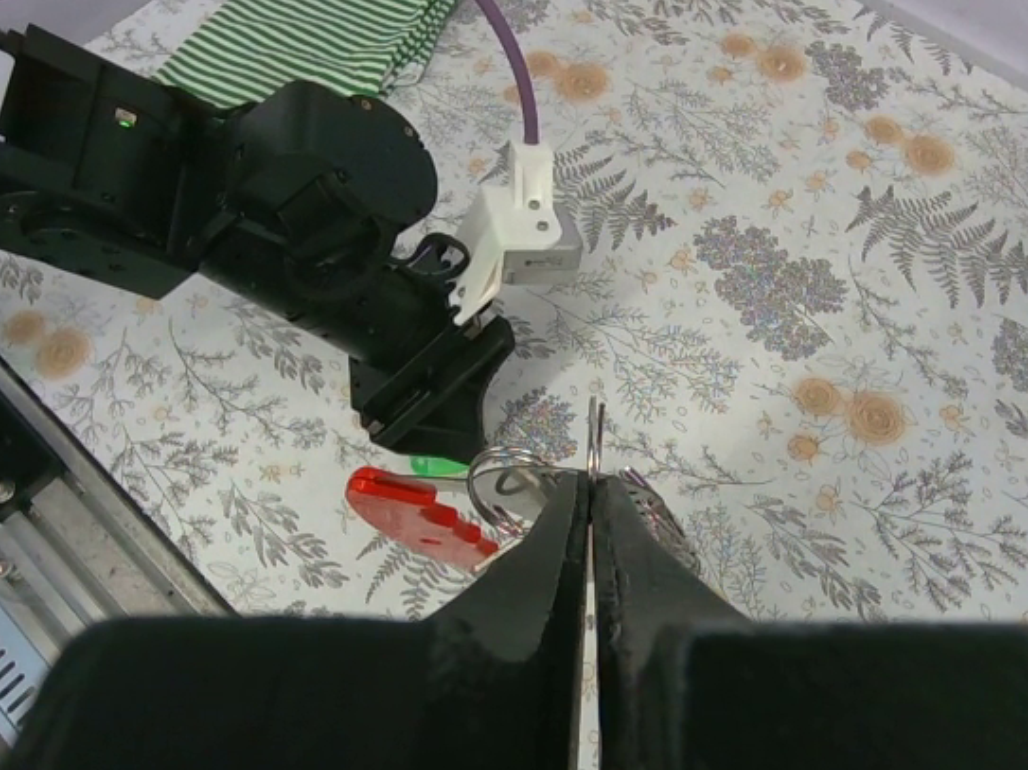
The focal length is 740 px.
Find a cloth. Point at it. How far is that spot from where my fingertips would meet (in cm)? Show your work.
Where the fingertips would meet: pixel (593, 487), depth ≈ 14.9 cm
Cloth: pixel (339, 12), depth ≈ 64.4 cm
Ahead = object depth − fingertip depth = 64.4 − 14.9 = 49.5 cm
Right of the fingertips ≈ -22.5 cm
Down from the fingertips ≈ -35.4 cm
Distance = √(ahead² + right² + down²) = √(49.5² + (-22.5)² + (-35.4)²) = 64.9 cm
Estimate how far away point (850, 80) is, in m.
0.625
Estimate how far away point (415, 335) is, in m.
0.388
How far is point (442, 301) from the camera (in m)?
0.393
